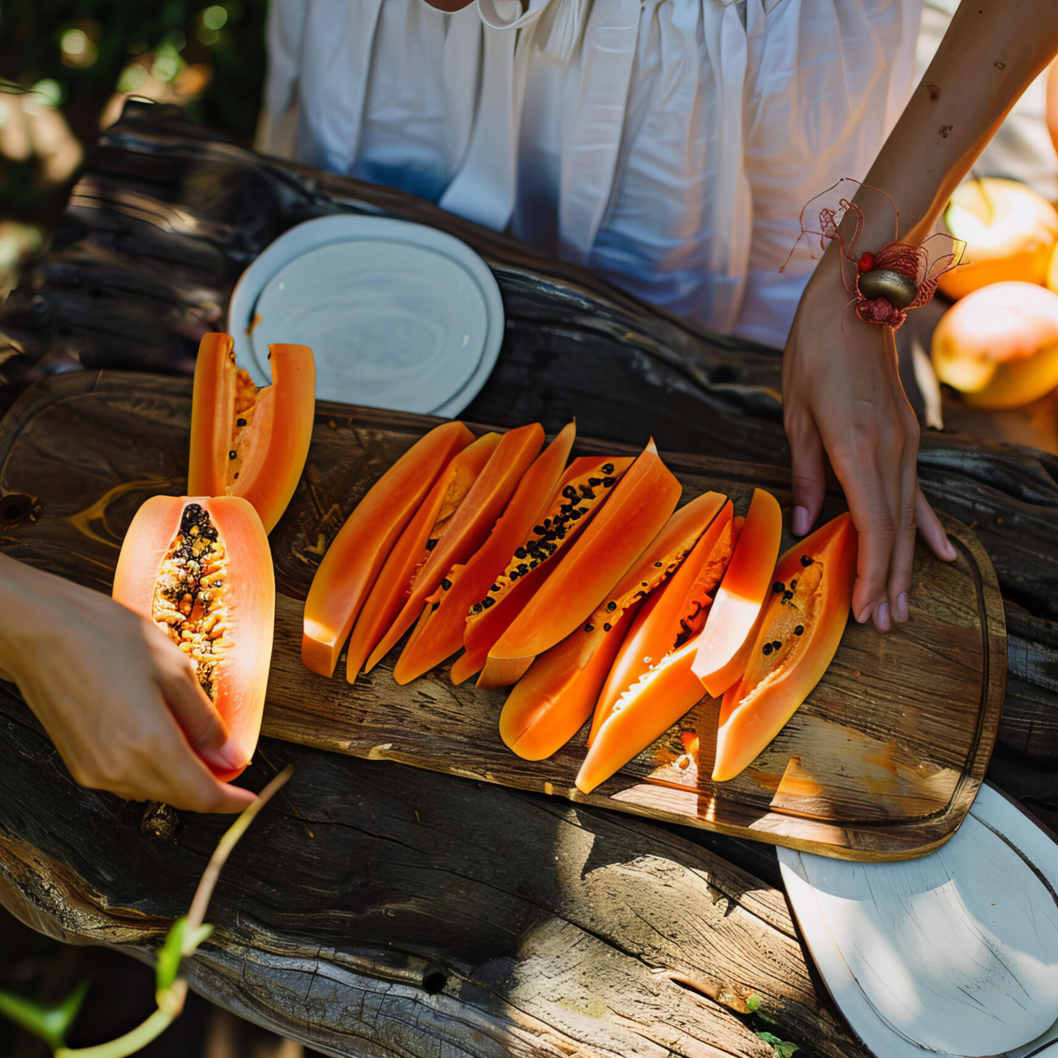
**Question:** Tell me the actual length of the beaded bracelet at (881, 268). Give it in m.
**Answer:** 0.072 metres.

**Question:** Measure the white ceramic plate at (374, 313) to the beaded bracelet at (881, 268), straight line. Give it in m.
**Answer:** 0.254 metres.

